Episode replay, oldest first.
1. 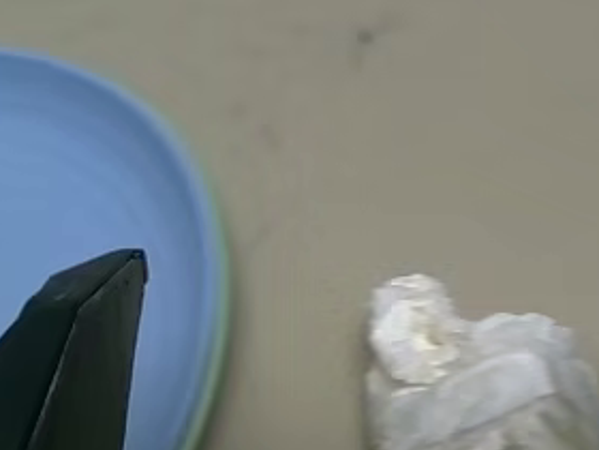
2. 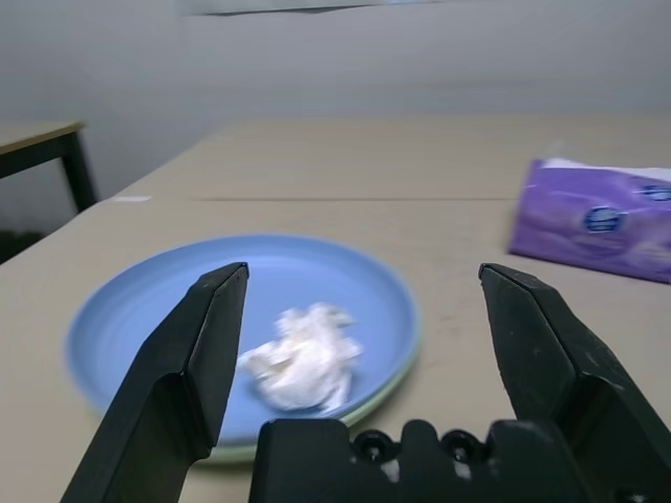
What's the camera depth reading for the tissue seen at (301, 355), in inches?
7.3
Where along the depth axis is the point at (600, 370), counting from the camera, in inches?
3.0
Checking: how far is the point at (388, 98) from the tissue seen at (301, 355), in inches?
51.9
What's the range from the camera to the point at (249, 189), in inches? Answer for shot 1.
8.9
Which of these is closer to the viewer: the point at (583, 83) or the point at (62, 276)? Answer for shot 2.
point at (62, 276)
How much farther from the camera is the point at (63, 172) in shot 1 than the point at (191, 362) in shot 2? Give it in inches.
5.5
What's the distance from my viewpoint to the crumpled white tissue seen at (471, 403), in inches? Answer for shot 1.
6.1
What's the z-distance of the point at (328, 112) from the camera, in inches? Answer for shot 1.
9.5
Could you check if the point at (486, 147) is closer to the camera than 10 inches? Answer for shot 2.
No.
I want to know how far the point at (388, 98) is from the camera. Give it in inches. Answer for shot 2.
53.7
